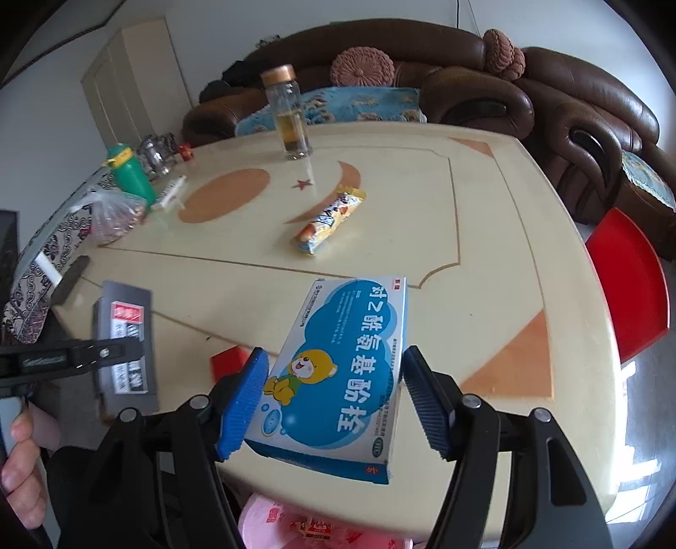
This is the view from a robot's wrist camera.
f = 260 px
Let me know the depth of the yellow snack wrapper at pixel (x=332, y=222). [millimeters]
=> around 299 mm
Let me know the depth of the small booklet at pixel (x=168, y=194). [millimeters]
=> around 509 mm
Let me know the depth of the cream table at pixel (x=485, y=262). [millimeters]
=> around 254 mm
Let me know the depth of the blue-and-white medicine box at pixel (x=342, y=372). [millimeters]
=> around 107 mm
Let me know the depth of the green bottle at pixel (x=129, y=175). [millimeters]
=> around 454 mm
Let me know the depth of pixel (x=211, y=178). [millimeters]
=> around 535 mm
